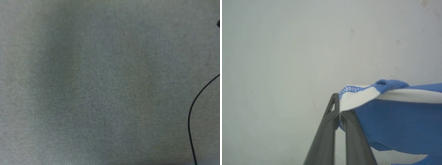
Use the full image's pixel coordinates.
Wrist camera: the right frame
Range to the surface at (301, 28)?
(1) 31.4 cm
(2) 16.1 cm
(1) 31.4 cm
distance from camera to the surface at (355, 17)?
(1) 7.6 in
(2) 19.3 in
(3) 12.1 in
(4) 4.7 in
(3) 12.1 in
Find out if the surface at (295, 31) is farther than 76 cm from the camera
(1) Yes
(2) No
(2) No
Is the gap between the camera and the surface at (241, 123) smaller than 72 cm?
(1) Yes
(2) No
(1) Yes
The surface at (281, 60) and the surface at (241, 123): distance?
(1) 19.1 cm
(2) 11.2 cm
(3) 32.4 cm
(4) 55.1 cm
(3) 32.4 cm
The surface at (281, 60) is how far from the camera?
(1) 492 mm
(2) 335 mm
(2) 335 mm
